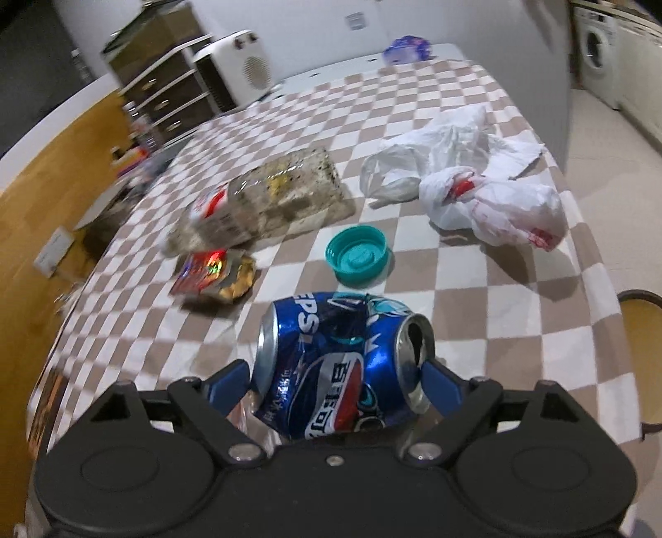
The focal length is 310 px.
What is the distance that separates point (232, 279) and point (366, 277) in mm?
120

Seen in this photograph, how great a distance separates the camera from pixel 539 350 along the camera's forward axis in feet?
0.521

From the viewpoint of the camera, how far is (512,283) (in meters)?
0.192

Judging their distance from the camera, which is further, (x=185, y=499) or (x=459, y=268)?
(x=459, y=268)

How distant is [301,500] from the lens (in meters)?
0.043

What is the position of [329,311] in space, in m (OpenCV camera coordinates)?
(-0.003, 0.010, 0.129)

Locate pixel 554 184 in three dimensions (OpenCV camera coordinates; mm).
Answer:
(196, -93, 218)

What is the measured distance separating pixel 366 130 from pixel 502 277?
0.302 meters

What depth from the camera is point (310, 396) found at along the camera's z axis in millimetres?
115

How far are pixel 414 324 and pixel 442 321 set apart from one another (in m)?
0.074

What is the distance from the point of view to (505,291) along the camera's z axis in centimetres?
19.1

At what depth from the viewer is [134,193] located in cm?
75.7

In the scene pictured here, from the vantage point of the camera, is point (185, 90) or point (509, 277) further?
point (185, 90)

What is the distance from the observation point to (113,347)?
0.304 meters

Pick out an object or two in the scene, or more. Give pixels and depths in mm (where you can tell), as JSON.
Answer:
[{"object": "clear bottle", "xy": [265, 203]}, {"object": "crushed blue Pepsi can", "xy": [337, 364], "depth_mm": 118}]

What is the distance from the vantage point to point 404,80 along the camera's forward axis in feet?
1.623

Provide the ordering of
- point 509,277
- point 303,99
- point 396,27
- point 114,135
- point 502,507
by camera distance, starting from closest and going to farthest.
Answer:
point 502,507 < point 509,277 < point 303,99 < point 396,27 < point 114,135

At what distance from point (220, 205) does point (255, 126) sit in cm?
40.5
